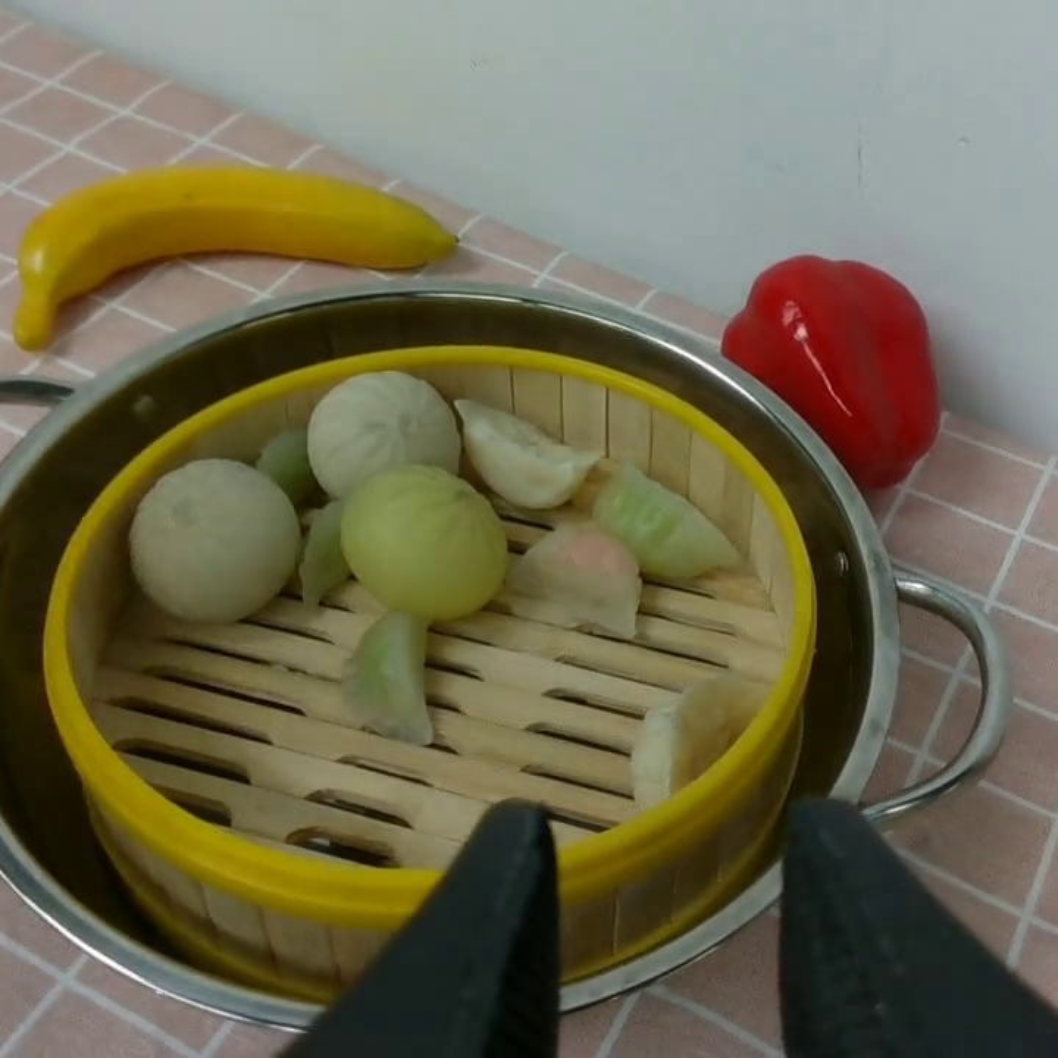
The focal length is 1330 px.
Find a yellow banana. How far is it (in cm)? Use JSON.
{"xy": [171, 210], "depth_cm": 56.0}
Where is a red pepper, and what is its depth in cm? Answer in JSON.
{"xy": [830, 340], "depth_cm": 49.9}
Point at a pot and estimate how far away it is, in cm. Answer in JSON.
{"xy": [2, 758], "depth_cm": 36.2}
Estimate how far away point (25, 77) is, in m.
0.691
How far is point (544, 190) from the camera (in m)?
0.626
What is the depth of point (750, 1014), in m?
0.396
